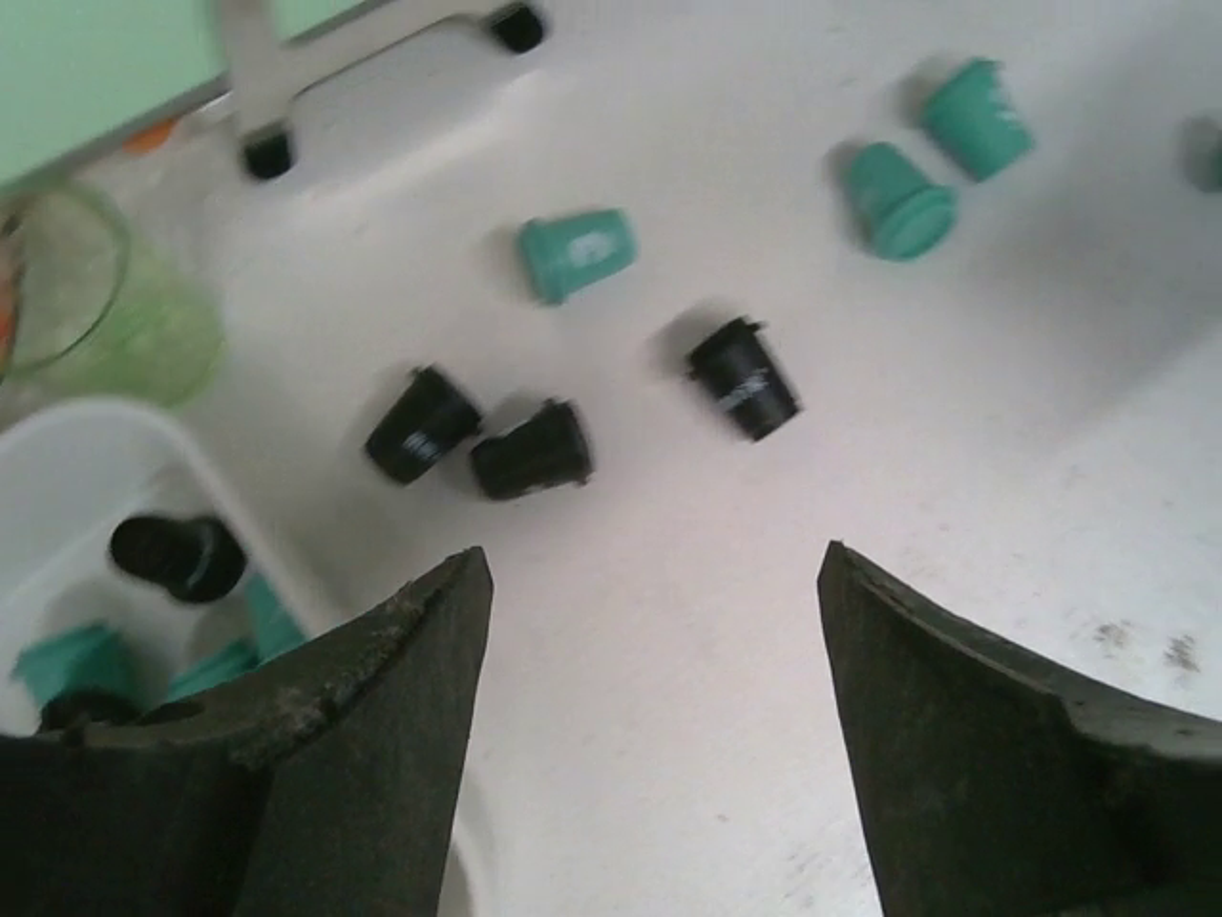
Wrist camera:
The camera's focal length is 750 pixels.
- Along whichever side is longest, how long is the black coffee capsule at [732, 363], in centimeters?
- 4.3 centimeters.
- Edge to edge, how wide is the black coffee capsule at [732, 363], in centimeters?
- 2.7 centimeters.
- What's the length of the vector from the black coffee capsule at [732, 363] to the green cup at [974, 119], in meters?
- 0.147 meters.
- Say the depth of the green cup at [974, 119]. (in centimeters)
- 30.3 centimeters.
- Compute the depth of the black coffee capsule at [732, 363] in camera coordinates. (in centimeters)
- 28.3 centimeters.
